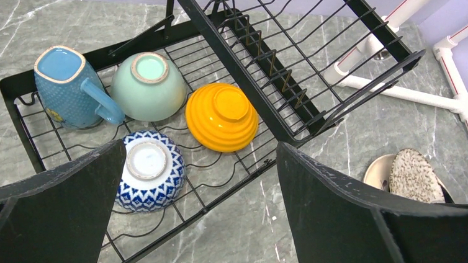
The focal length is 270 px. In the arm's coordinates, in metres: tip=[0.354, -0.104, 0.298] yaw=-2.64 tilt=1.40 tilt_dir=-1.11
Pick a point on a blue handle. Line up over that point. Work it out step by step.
Blue handle: pixel (108, 110)
Where the gripper would land: (158, 218)
Offset right in the picture ~ -0.087 m
Offset up in the picture ~ 0.125 m
Picture right, in the arm's axes = (cos(yaw), sin(yaw)) = (cos(-2.64), sin(-2.64)) = (-0.877, -0.481)
Picture up, in the arm's axes = (-sin(yaw), cos(yaw)) = (0.481, -0.877)
Move = offset right * picture right + offset up * picture up = -0.087 * (-0.877, -0.481) + 0.125 * (0.481, -0.877) = (0.136, -0.068) m
New position = tip + move = (0.354, -0.104) + (0.136, -0.068) = (0.490, -0.172) m
Length of the move = sqrt(0.136**2 + (-0.068)**2) = 0.152 m
Already lined up (within 0.02 m)? 0.152 >= 0.02, so no
